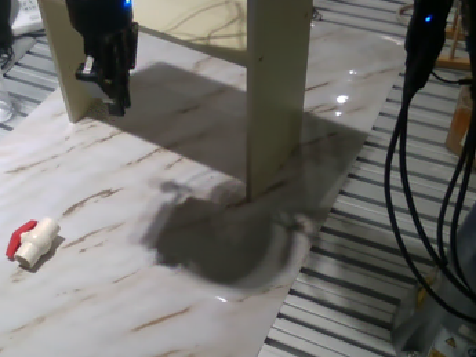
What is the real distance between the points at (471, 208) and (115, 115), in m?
0.446
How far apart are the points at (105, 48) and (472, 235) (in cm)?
46.8
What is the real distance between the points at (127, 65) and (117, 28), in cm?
8.9
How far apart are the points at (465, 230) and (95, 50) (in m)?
0.465
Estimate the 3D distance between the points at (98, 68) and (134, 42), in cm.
6.5
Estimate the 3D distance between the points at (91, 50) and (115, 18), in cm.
4.9
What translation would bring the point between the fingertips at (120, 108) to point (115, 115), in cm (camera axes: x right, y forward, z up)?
-0.4, -2.4, -1.4
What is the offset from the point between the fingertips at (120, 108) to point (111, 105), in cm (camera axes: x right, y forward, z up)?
-0.8, -3.5, -0.3
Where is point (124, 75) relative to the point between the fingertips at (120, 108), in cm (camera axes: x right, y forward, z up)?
0.8, -2.4, 3.8
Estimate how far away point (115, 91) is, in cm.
79.7
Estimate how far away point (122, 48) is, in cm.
78.7
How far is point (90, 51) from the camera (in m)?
0.745
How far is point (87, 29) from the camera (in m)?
0.724
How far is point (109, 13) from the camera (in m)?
0.711
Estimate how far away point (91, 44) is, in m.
0.738
